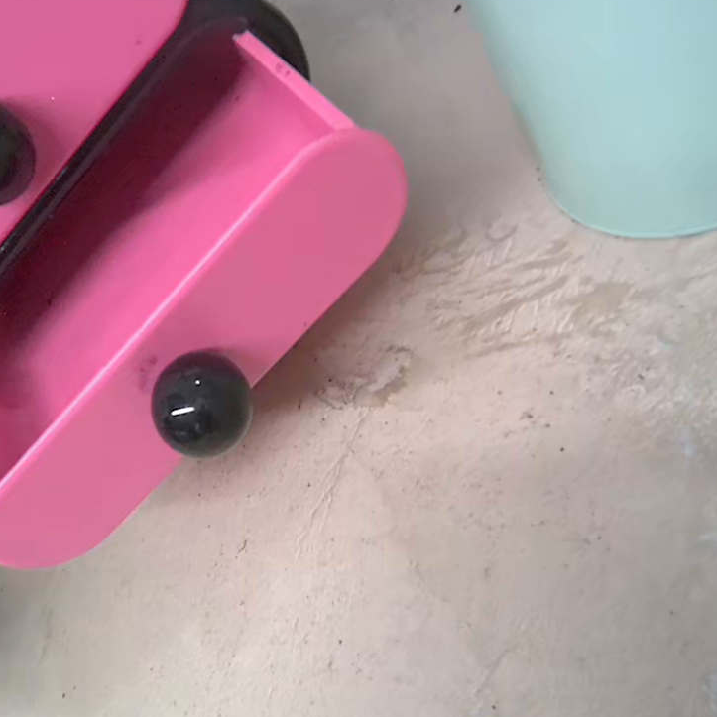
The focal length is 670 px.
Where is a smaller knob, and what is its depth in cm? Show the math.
Pixel: (203, 395)
Edge pixels: (152, 405), (251, 405)
Size in pixels = 251 - 152 = 99 px
True size ≈ 2.9 cm
Distance = focal length · true size / size in pixels = 670 · 2.9 / 99 = 19.6 cm
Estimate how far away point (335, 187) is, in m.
0.195
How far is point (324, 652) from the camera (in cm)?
24.4
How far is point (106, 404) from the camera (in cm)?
20.9
